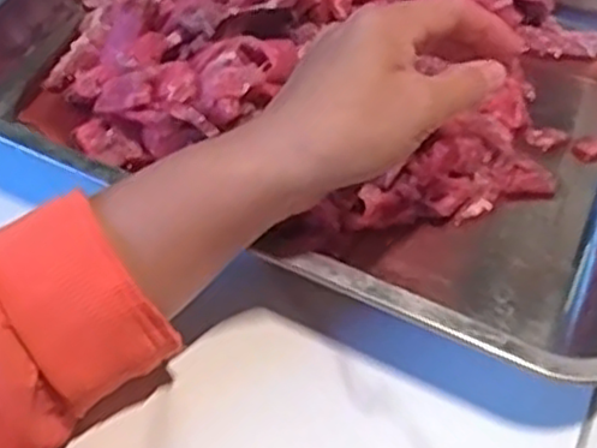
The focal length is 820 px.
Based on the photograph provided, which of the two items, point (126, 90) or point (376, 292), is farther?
point (126, 90)

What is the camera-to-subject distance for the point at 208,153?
13.08 inches

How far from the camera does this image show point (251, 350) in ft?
1.293

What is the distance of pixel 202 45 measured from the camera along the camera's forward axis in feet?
1.443

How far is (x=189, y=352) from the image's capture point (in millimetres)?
394

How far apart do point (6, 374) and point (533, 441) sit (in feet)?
0.763

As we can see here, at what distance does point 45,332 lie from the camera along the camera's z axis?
316 mm

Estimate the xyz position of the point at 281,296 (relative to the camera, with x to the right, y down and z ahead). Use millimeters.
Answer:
(-10, 36, 408)

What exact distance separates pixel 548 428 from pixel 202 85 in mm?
231

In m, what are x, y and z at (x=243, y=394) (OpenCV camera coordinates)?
(-0.027, 0.079, 0.381)

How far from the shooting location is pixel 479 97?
0.364 metres

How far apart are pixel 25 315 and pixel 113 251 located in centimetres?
4.3

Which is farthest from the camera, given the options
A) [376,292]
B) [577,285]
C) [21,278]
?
[577,285]

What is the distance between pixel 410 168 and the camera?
0.448 metres

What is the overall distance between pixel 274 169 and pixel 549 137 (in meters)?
0.222

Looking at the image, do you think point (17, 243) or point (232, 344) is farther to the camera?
point (232, 344)

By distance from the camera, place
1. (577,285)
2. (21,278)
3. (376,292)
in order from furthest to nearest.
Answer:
(577,285) > (376,292) > (21,278)

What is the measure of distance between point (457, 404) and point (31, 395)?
0.192 meters

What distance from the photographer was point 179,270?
33.5 cm

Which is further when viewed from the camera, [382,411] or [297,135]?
[382,411]

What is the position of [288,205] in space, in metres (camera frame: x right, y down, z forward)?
(-0.005, -0.007, 0.340)

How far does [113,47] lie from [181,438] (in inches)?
9.37

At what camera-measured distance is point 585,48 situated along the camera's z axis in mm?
533
